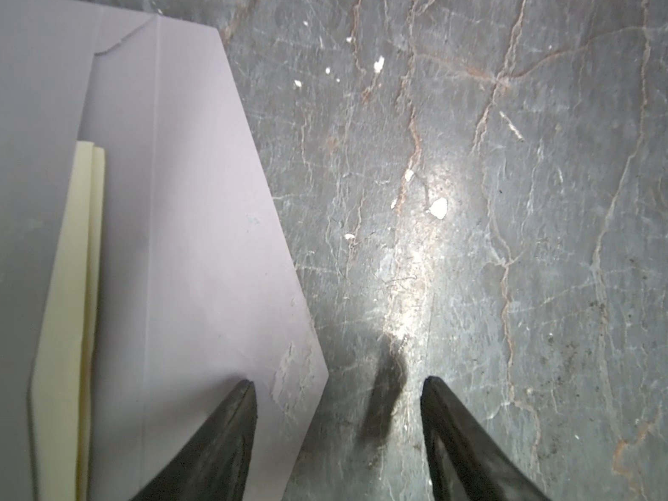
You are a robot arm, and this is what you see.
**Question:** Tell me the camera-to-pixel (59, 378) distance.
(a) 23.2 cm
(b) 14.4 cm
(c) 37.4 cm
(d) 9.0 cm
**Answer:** d

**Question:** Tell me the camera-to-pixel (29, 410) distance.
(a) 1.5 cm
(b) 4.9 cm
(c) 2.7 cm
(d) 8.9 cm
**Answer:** d

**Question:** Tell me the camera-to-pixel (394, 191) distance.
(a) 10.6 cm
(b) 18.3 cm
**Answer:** a

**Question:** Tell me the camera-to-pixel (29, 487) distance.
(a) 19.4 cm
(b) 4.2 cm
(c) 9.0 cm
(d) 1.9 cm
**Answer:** c

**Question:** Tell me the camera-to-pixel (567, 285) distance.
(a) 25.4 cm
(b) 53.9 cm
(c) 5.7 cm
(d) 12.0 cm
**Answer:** d

